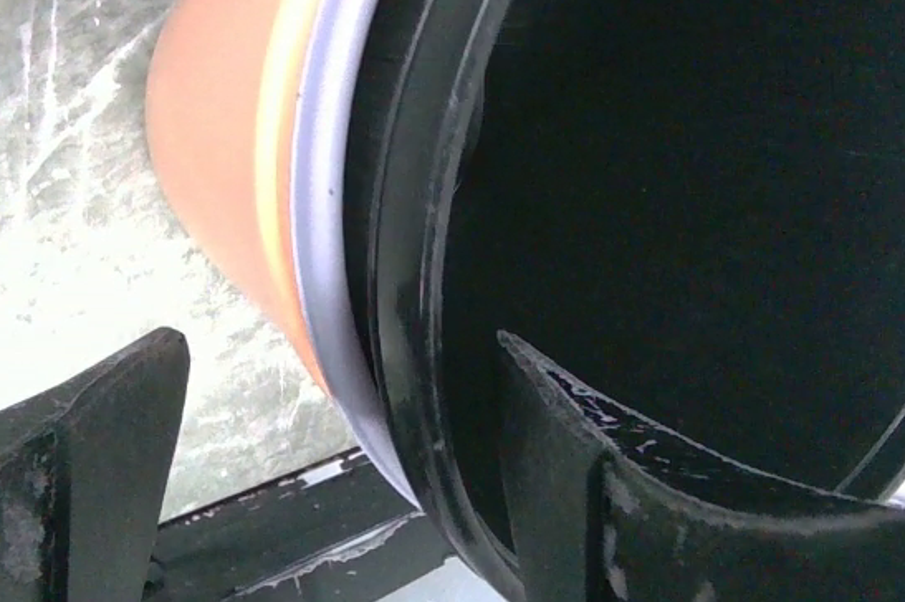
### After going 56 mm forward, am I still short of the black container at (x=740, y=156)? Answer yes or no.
Yes.

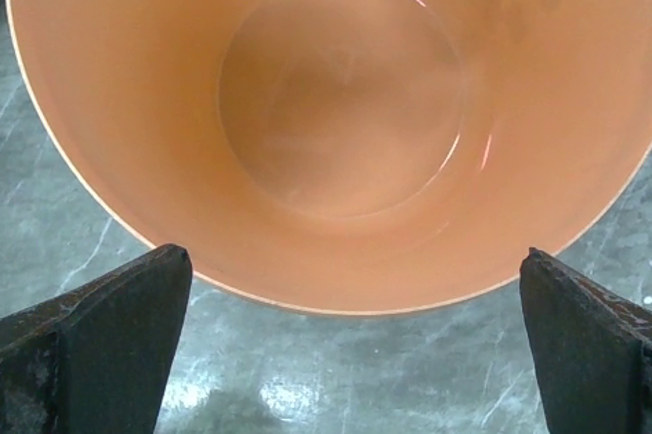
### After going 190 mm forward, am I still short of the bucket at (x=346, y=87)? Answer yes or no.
Yes.

